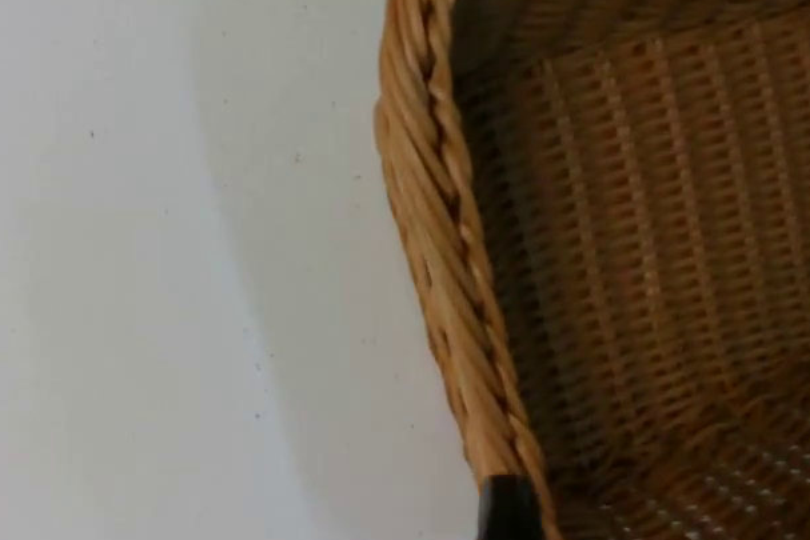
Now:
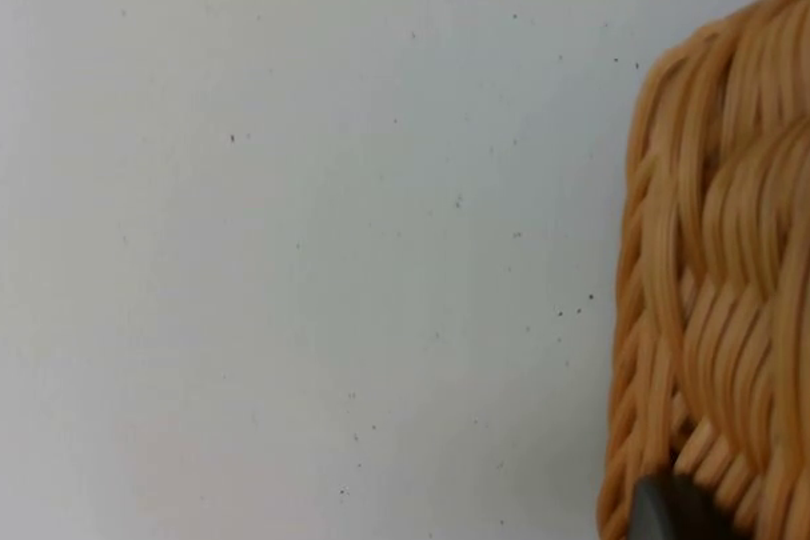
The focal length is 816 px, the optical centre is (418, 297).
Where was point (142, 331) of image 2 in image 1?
[69, 306]
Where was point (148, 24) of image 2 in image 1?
[28, 68]
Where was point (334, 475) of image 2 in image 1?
[258, 406]
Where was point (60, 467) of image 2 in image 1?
[24, 425]
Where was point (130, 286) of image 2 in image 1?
[52, 271]
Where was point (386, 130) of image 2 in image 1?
[238, 117]
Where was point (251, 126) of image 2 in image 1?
[125, 131]
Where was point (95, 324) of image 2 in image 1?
[30, 306]
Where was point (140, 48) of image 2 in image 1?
[26, 87]
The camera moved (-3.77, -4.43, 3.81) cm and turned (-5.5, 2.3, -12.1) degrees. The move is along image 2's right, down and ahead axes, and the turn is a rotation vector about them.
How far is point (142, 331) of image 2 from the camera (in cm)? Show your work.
In image 1: (69, 306)
Lens distortion: small
Without the rotation = (69, 306) rotated by (5.5, -2.3, 12.1) degrees = (41, 149)
Disparity in y = 149 - 331 = -182 px
Pixels from centre = 149 - 297 = -148 px
Depth = (focal length × move down - pixels from centre × move ahead) / disparity = (816 × (-4.43) - (-148) × 3.81) / (-182) = (-3614.88 - (-563.88)) / (-182) = -3051 / (-182) = 16.8 cm
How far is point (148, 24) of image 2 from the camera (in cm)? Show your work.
In image 1: (28, 68)
Lens distortion: small
Without the rotation = (28, 68) rotated by (5.5, -2.3, 12.1) degrees = (40, -110)
Disparity in y = -110 - 24 = -134 px
Pixels from centre = -110 - 297 = -407 px
Depth = (focal length × move down - pixels from centre × move ahead) / disparity = (816 × (-4.43) - (-407) × 3.81) / (-134) = (-3614.88 - (-1550.67)) / (-134) = -2064.21 / (-134) = 15.4 cm
